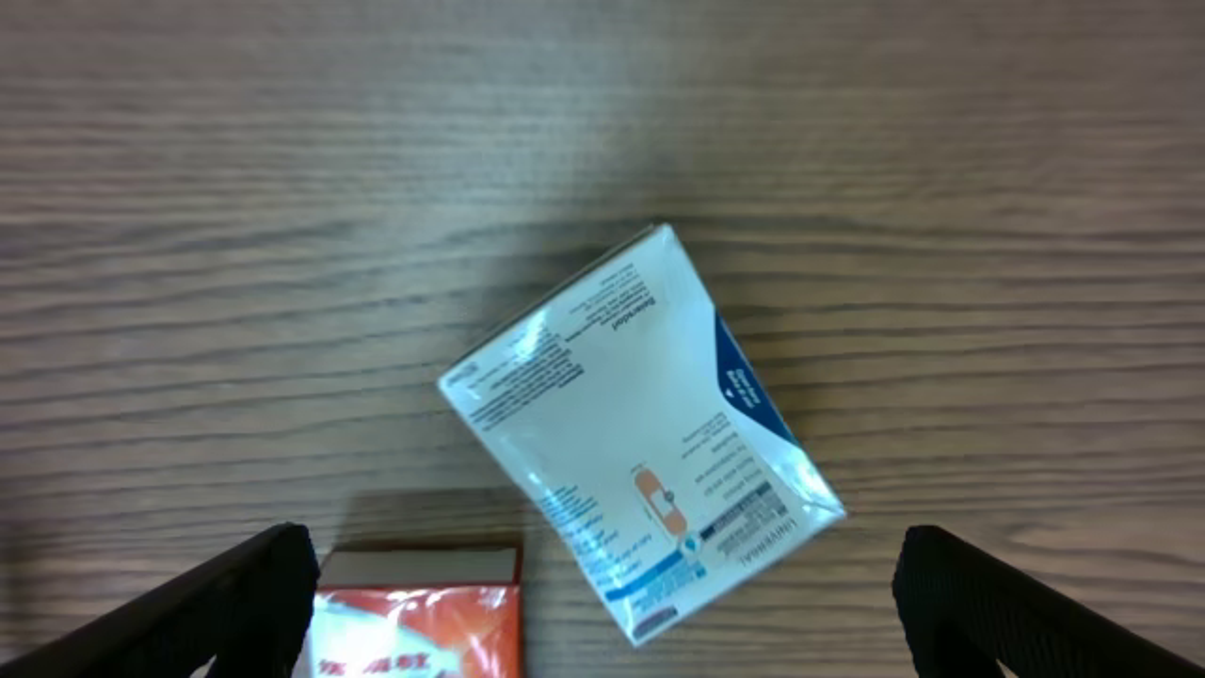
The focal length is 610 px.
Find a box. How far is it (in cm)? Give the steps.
Pixel: (609, 396)
Opposite edges: (541, 507), (749, 369)
Span in the image = √((749 − 541)² + (507 − 369)²) = 250 px
Physical span ≈ 7.3 cm
Distance from the camera = focal length × physical span ÷ span in the image = 610 × 7.3 ÷ 250 = 17.8 cm
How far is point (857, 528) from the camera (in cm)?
23.4
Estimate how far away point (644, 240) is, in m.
0.168
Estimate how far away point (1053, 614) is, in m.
0.064
